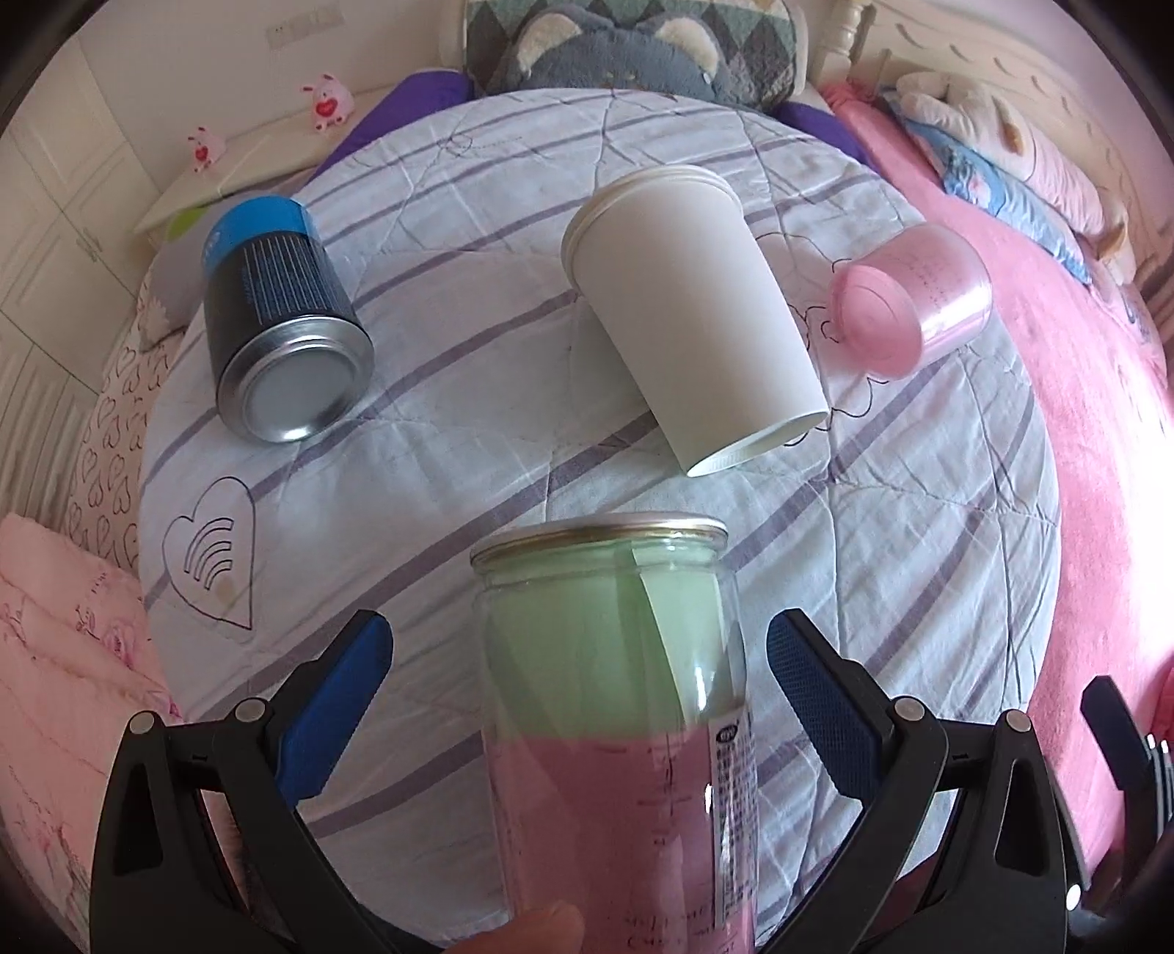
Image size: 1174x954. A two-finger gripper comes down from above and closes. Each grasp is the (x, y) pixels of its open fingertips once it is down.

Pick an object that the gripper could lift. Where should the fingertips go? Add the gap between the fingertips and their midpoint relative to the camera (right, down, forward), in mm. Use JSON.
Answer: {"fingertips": [[577, 310], [779, 277]], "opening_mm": 78, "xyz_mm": [38, -66, 140]}

